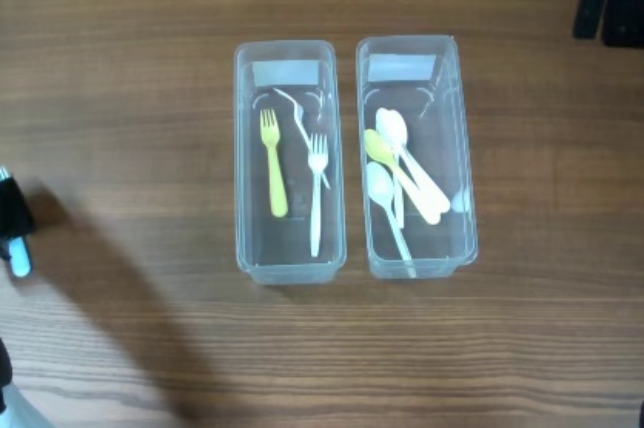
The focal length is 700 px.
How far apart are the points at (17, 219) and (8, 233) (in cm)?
2.0
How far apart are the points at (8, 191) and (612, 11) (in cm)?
68.5
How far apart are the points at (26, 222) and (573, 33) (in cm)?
64.0
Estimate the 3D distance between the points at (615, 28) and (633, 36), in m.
0.018
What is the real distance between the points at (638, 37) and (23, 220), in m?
0.691
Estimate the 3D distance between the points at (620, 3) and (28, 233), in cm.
69.4
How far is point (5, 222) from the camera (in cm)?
83.3
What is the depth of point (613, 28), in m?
0.607
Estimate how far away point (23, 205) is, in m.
0.851
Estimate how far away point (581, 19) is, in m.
0.630
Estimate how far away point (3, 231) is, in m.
0.841
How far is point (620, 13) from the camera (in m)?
0.600
